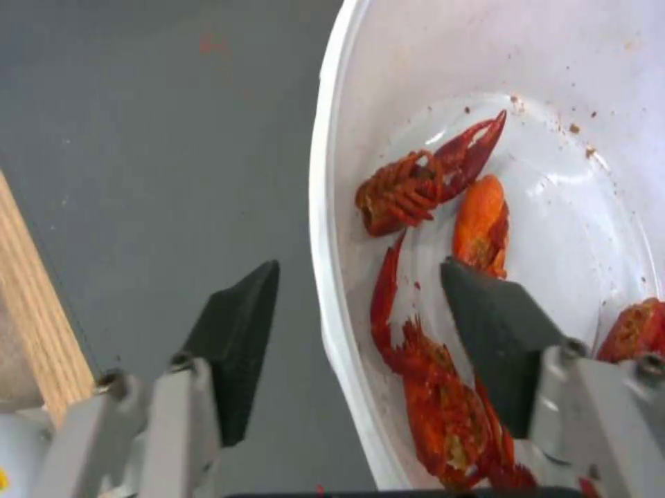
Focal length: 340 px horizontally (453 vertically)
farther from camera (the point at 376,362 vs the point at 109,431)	point at 376,362
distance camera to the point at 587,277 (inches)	8
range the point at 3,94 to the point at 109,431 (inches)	8
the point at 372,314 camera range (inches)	7
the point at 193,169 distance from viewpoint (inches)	8
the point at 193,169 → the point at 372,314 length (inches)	5
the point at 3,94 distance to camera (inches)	8
